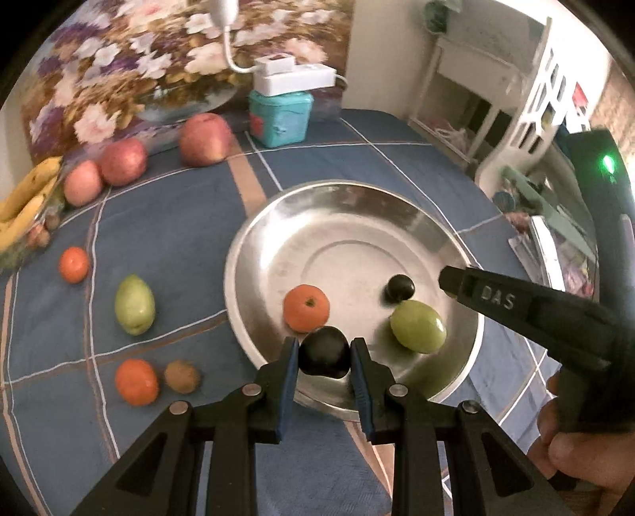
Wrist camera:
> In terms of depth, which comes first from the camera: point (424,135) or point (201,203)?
Point (201,203).
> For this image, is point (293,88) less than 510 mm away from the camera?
Yes.
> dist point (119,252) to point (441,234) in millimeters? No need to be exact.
Approx. 345 mm.
